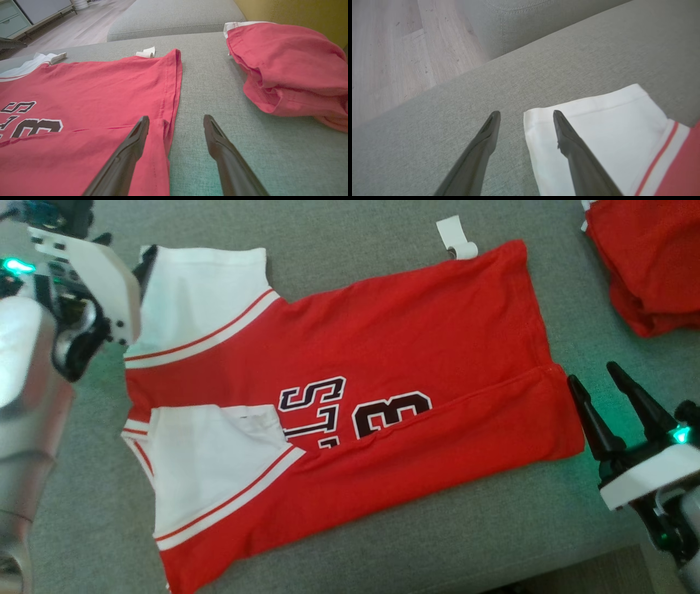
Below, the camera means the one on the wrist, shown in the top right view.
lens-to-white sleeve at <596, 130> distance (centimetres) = 13.4
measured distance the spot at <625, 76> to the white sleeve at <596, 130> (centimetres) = 8.4
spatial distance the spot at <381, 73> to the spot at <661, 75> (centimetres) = 104.4
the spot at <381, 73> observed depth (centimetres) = 64.5
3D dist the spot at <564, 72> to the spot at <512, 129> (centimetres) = 9.7
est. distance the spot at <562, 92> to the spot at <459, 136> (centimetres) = 13.0
